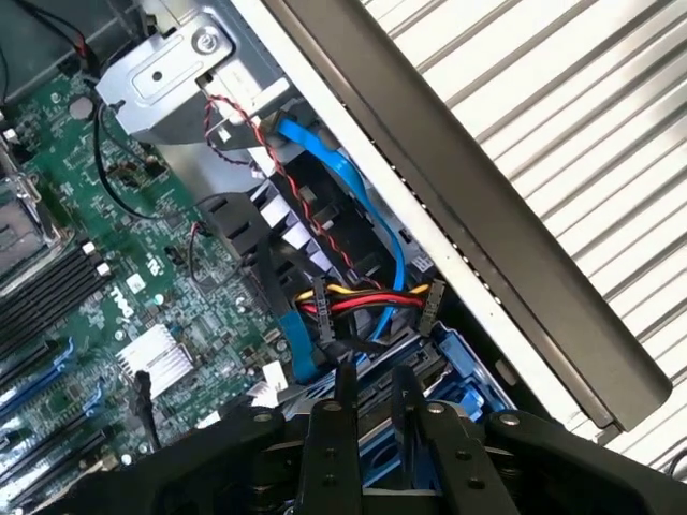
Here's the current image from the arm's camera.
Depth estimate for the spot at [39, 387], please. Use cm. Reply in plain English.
About 33.1 centimetres from the camera.
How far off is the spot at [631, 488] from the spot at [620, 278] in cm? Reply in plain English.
That's roughly 31.3 centimetres.
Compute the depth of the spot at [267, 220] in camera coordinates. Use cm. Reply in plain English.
25.7 centimetres.
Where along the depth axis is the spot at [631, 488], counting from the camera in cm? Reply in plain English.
Roughly 7.7 centimetres from the viewpoint.
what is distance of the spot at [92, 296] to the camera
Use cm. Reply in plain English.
I'd say 33.8 centimetres.
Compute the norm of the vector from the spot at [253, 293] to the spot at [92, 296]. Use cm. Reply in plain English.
Approximately 13.2 centimetres.
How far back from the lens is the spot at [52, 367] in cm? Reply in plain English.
The camera is 32.9 centimetres from the spot at [52, 367].
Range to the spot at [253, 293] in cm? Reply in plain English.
The spot at [253, 293] sits about 33.0 centimetres away.
